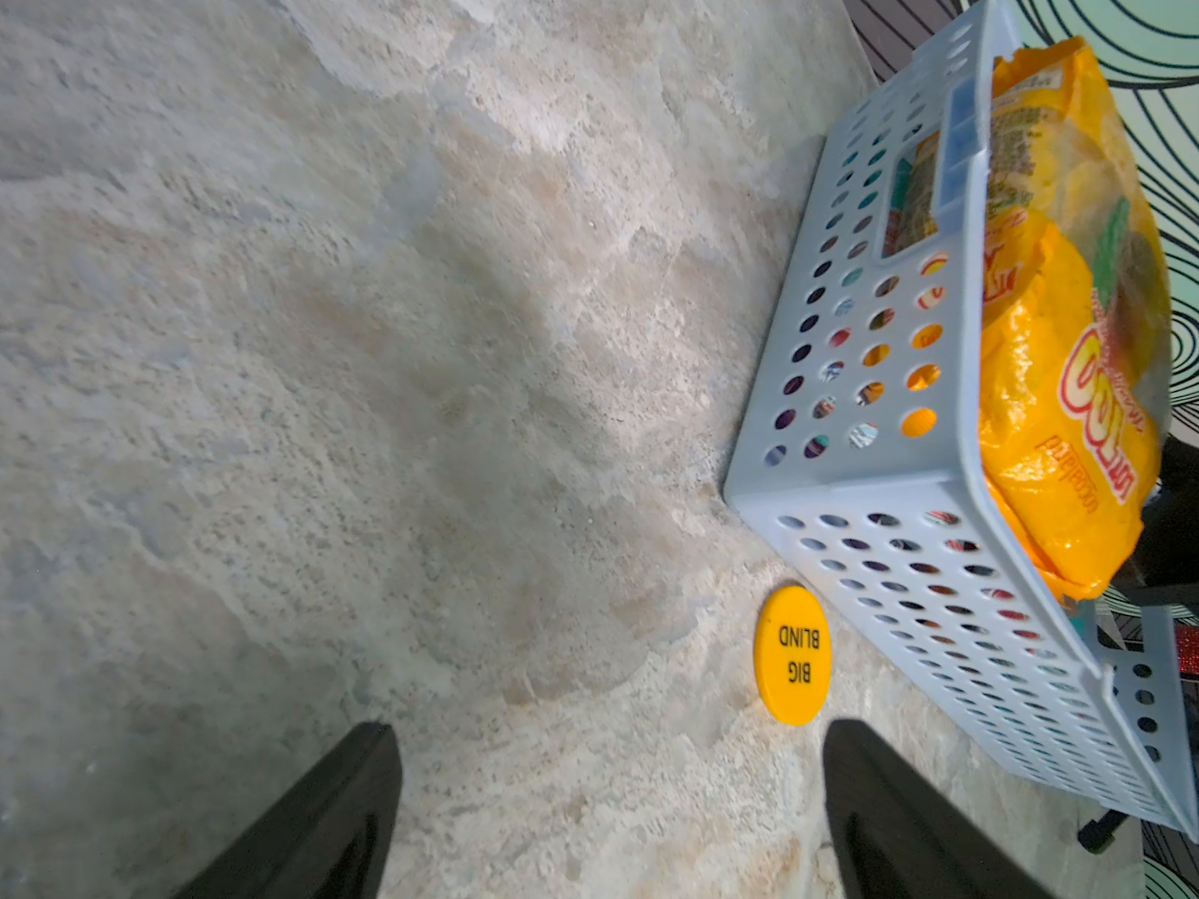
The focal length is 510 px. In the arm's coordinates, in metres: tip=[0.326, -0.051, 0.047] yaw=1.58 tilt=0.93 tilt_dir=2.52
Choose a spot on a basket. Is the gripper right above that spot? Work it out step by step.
Basket: at (857, 479)
Going straight down, the gripper lands at: (506, 705)
Offset right in the image ≈ 0.077 m
Offset up in the image ≈ 0.054 m
Image right, in the arm's axes = (cos(yaw), sin(yaw)) = (cos(1.58), sin(1.58)) = (-0.009, 1.000)
Image up, in the arm's axes = (-sin(yaw), cos(yaw)) = (-1.000, -0.009)
Move = offset right × image right + offset up × image up = 0.077 × (-0.009, 1.000) + 0.054 × (-1.000, -0.009) = (-0.055, 0.077) m
New position = tip + move = (0.326, -0.051) + (-0.055, 0.077) = (0.271, 0.026) m
Length of the move = √((-0.055)² + 0.077²) = 0.095 m
Lined up (within 0.02 m)? 0.095 ≥ 0.02, so no
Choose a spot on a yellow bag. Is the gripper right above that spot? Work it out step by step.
Yellow bag: at (1078, 294)
Going straight down, the gripper lands at: (506, 705)
Offset right in the image ≈ 0.145 m
Offset up in the image ≈ 0.113 m
Image right, in the arm's axes = (cos(yaw), sin(yaw)) = (cos(1.58), sin(1.58)) = (-0.009, 1.000)
Image up, in the arm's axes = (-sin(yaw), cos(yaw)) = (-1.000, -0.009)
Move = offset right × image right + offset up × image up = 0.145 × (-0.009, 1.000) + 0.113 × (-1.000, -0.009) = (-0.114, 0.144) m
New position = tip + move = (0.326, -0.051) + (-0.114, 0.144) = (0.212, 0.093) m
Length of the move = √((-0.114)² + 0.144²) = 0.184 m
Lined up (within 0.02 m)? 0.184 ≥ 0.02, so no
